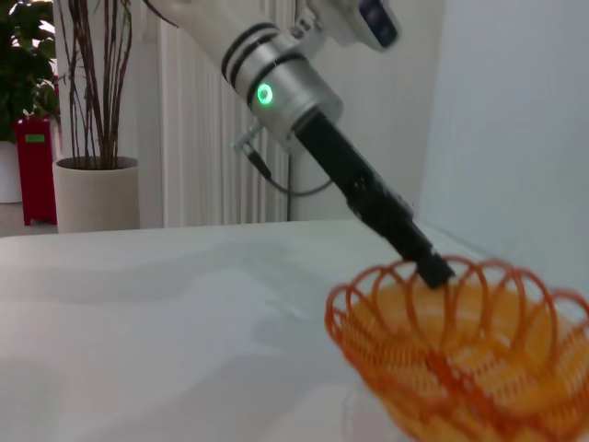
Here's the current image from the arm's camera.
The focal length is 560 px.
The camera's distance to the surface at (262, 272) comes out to 61.3 centimetres.
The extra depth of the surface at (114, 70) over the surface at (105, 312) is 150.6 centimetres.
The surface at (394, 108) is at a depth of 106.0 centimetres.
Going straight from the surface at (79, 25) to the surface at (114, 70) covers 18.4 centimetres.
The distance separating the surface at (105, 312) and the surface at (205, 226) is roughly 27.8 centimetres.
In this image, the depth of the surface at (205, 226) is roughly 76.7 centimetres.
